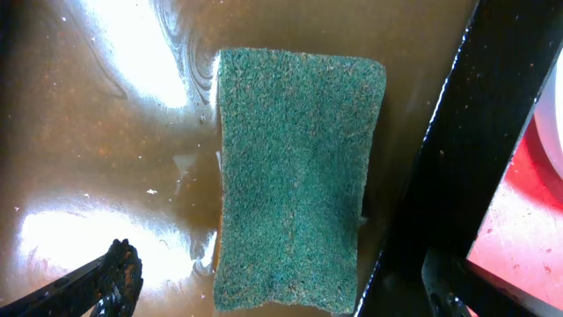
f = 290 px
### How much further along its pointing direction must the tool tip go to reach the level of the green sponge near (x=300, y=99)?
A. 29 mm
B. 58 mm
A.

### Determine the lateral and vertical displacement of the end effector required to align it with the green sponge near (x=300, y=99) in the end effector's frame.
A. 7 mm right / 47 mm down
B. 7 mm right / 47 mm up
B.

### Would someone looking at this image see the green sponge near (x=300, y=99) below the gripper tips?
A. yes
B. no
B.

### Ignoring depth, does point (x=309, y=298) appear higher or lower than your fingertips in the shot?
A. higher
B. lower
B.

